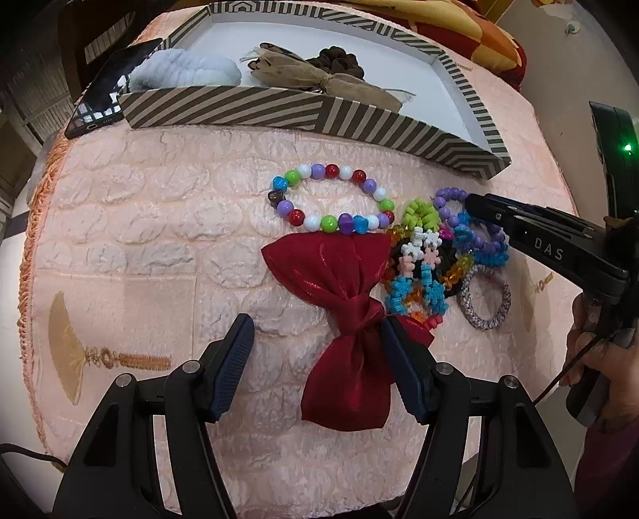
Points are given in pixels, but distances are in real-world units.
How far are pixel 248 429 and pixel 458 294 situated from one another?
6.11 inches

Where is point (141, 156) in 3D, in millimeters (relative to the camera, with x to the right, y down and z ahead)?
(-120, -72, 126)

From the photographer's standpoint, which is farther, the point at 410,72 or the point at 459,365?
the point at 410,72

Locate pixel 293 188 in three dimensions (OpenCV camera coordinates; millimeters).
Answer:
(-14, -44, 145)

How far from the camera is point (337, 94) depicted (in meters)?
0.145

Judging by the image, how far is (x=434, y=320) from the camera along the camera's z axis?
0.436 ft

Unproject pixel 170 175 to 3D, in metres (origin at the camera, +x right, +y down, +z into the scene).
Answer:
(-0.092, -0.054, 0.129)

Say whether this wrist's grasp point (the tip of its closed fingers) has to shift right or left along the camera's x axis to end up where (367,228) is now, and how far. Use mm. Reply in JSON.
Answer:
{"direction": "right", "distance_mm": 28}

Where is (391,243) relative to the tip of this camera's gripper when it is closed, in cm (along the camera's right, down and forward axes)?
(4.3, -4.5, 0.5)

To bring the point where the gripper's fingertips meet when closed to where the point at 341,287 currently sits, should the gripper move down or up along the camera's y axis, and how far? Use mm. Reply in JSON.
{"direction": "up", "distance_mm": 22}

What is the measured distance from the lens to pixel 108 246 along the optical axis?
0.110 m

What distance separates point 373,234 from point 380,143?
8.4cm

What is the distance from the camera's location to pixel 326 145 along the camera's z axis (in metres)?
0.159

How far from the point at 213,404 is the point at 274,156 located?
0.462 ft

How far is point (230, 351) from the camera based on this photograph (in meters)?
0.088

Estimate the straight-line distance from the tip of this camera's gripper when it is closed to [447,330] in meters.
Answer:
0.089

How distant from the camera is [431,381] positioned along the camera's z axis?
71 mm

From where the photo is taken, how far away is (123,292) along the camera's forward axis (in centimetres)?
10.6

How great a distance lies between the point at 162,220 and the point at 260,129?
8.9 cm

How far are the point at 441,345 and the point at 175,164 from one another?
20.9 cm

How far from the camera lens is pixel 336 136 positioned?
6.41 inches

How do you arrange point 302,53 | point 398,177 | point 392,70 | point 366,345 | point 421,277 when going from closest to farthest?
1. point 366,345
2. point 421,277
3. point 398,177
4. point 302,53
5. point 392,70

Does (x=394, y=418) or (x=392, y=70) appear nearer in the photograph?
(x=394, y=418)

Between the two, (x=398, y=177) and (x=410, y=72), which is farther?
(x=410, y=72)

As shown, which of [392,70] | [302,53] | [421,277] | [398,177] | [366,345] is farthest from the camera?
[392,70]

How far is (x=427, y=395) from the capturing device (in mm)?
65

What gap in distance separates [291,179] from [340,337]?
3.67 inches
